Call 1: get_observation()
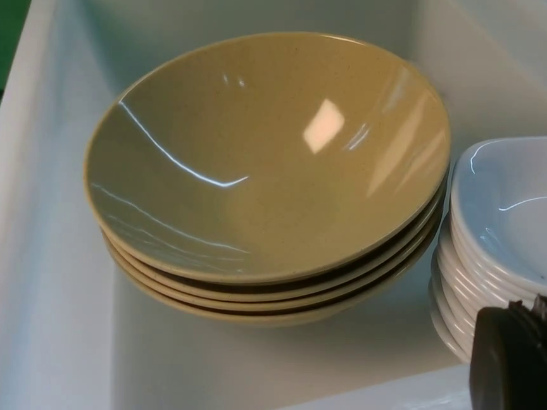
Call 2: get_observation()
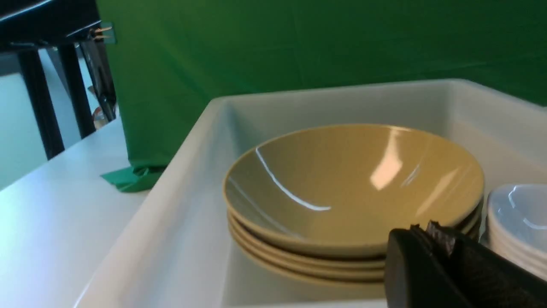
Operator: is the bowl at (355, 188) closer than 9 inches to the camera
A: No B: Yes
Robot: A
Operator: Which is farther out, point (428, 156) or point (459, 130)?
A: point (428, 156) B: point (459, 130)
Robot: B
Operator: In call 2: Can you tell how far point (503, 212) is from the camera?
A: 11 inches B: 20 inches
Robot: A
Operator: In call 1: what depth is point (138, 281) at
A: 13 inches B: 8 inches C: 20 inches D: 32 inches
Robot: A
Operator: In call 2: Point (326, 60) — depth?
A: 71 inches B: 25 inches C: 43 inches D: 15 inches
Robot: B
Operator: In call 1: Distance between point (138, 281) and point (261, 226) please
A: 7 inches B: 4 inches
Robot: B
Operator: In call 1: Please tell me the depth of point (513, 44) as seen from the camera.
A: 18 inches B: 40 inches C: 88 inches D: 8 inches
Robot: A
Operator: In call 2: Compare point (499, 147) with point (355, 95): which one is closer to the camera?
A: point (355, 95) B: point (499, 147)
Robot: B
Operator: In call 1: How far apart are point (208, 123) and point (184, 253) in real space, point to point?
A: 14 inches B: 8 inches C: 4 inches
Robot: C
